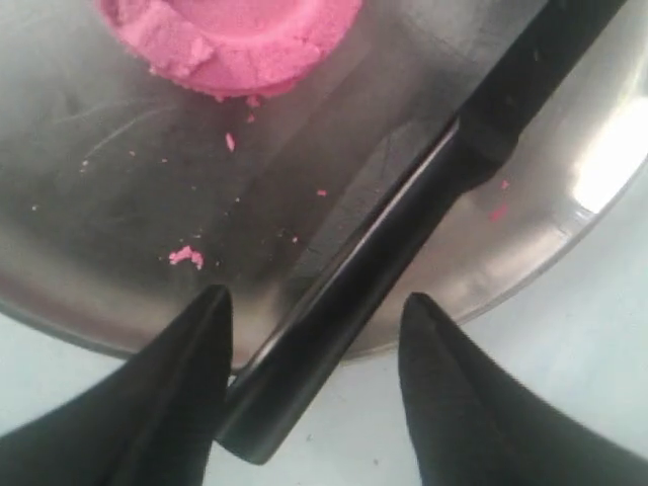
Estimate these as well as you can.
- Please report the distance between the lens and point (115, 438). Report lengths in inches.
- It's roughly 2.5 inches from the lens.
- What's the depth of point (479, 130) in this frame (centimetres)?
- It's about 12.1 centimetres away.
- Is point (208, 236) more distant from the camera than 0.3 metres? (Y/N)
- N
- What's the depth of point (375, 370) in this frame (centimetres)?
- It's roughly 18.6 centimetres from the lens.
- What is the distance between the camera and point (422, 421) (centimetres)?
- Somewhere near 10.1 centimetres.
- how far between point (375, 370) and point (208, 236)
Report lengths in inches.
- Best guess: 3.2 inches.
